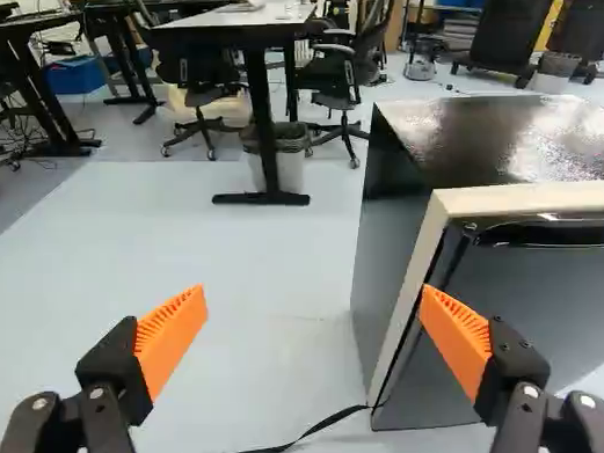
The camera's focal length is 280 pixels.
(1) distance from camera to the spot at pixel column 546, row 301?
A) 11.4 cm
B) 35.3 cm
C) 62.1 cm
D) 20.1 cm
Solution: B
(2) The spot at pixel column 253, row 71 and the spot at pixel column 102, row 363: which of them is farther from the lens?
A) the spot at pixel column 253, row 71
B) the spot at pixel column 102, row 363
Solution: A
(3) Kindly provide the distance between the spot at pixel column 262, row 78 and the spot at pixel column 253, row 71.
A) 1.1 cm
B) 2.2 cm
C) 4.4 cm
Solution: C
